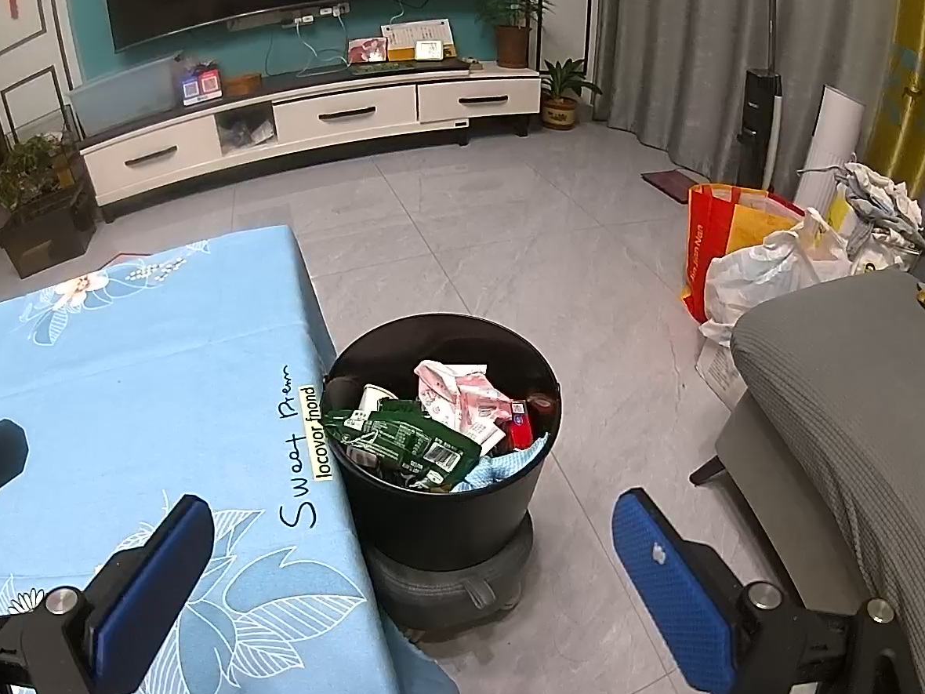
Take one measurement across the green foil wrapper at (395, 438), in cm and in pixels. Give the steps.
Actual size ≈ 11.0 cm
Endpoints: (355, 410), (459, 482)
Size in pixels = √((459 − 355)² + (482 − 410)²) = 126 px
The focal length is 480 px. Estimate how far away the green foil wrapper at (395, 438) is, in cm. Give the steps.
Distance = focal length × actual size / size in pixels = 480 × 11.0 / 126 = 41.9 cm
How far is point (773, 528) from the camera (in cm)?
58.7
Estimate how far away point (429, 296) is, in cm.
124.1
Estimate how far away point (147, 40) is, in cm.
146.6
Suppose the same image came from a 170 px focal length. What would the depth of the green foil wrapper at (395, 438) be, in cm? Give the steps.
Distance = focal length × actual size / size in pixels = 170 × 11.0 / 126 = 14.8 cm
